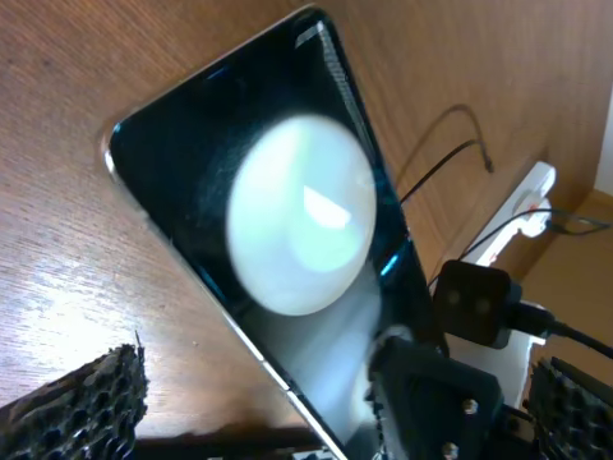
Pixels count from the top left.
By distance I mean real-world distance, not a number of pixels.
| the spot at pixel [359, 345] / the spot at pixel [478, 201] distance | 46 cm. |
| the spot at pixel [280, 286] / the spot at pixel [494, 99] distance | 41 cm. |
| the spot at pixel [372, 364] / the spot at pixel [245, 285] distance | 6 cm. |
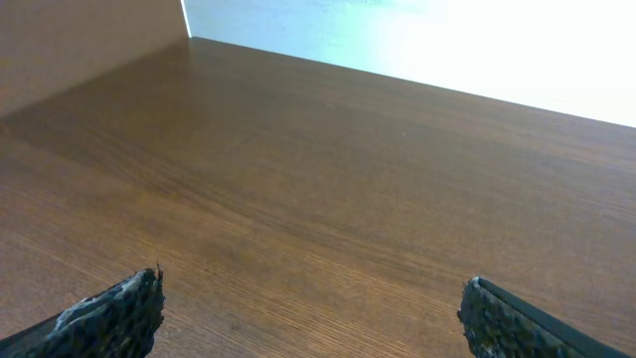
| the spot at pixel [191, 23] / the spot at pixel [558, 234] distance | 74 cm. |
| the spot at pixel [358, 41] / the spot at pixel [335, 262] distance | 44 cm. |
| the spot at pixel [411, 309] / the spot at pixel [83, 309] distance | 23 cm. |
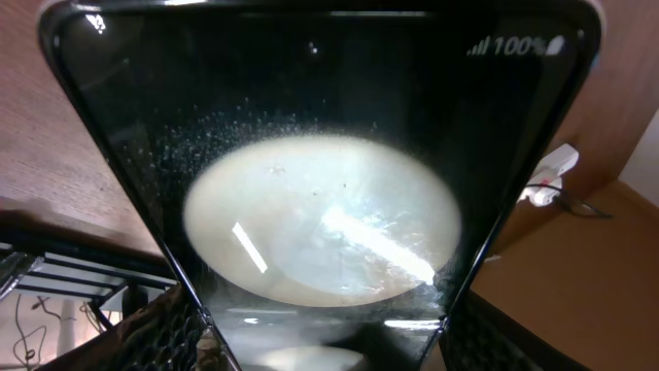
| the spot at pixel [420, 271] / the spot at pixel [597, 189] distance | 105 cm. |
| the spot at pixel [258, 175] / the spot at pixel [471, 221] distance | 4 cm. |
| the spot at pixel [526, 296] / the spot at pixel [310, 209] distance | 99 cm. |
